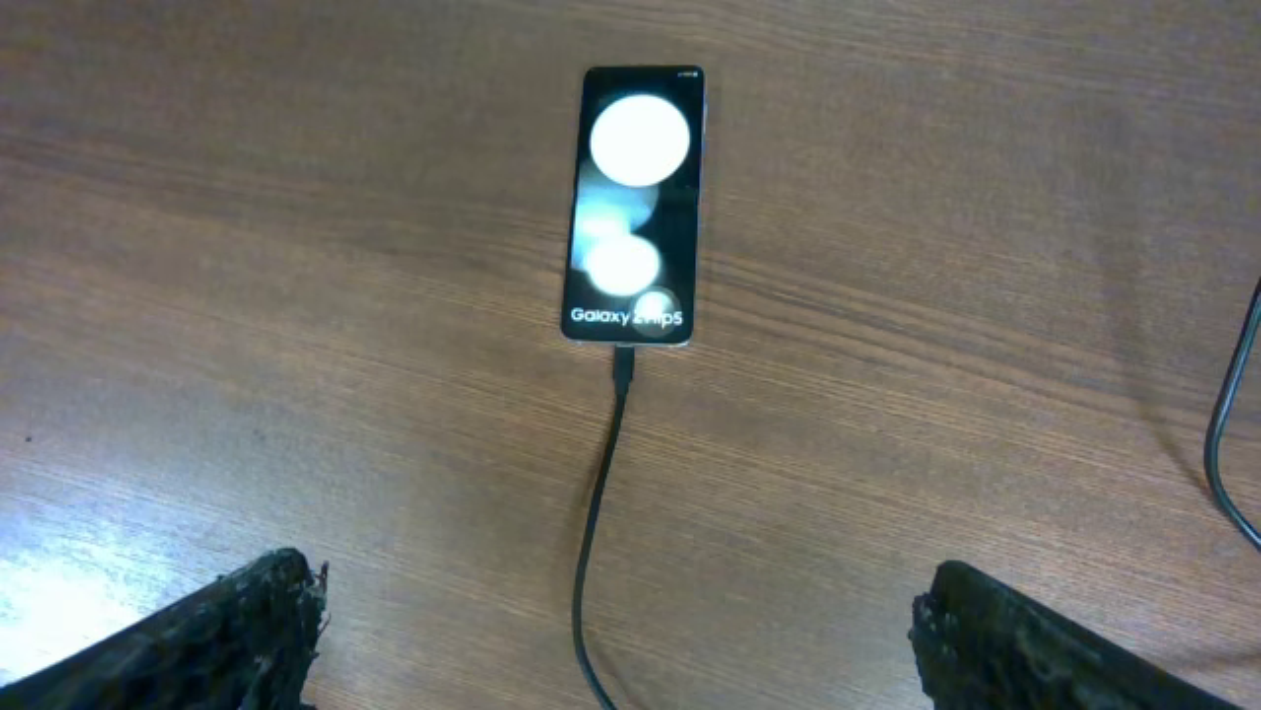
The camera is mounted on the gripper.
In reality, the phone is 3 in wide.
